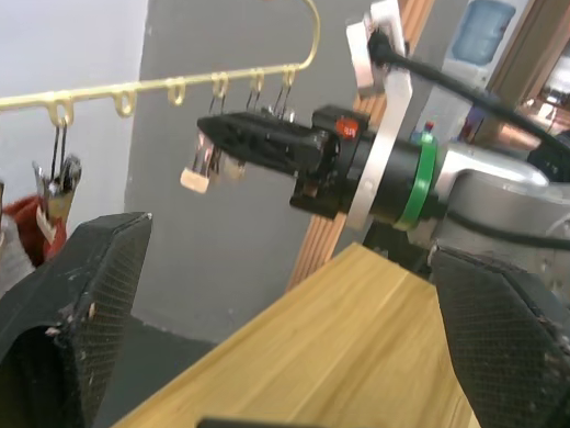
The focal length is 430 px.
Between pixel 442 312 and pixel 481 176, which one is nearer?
pixel 442 312

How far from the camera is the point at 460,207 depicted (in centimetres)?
24.2

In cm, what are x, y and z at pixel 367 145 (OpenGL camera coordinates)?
(4.7, 4.0, -25.2)

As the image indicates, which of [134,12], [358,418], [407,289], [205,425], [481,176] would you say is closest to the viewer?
[205,425]

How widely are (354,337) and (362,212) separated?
0.261 meters

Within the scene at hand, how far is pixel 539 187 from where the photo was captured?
22.5 cm

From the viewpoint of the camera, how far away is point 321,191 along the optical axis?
0.847ft

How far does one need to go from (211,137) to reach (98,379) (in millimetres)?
198

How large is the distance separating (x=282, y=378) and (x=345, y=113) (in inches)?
10.07

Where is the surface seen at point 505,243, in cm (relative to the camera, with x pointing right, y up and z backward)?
(11.3, -1.5, -22.8)

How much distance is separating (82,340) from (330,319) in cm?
44.7

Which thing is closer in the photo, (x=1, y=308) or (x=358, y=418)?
(x=1, y=308)

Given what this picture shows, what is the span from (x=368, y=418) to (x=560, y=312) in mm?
360

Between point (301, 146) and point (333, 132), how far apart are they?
0.027m

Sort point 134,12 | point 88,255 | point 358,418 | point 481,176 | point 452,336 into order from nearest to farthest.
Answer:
point 88,255, point 452,336, point 481,176, point 358,418, point 134,12

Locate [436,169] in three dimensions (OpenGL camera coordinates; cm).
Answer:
(8.5, 2.5, -24.8)

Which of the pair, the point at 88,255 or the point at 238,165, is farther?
the point at 238,165

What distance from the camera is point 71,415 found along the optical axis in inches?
2.58

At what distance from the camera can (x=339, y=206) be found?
26.3 centimetres

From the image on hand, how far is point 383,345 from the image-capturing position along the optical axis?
1.572 feet

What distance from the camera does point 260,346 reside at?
0.424 metres

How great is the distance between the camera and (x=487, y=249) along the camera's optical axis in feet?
0.778

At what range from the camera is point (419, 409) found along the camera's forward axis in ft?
1.365
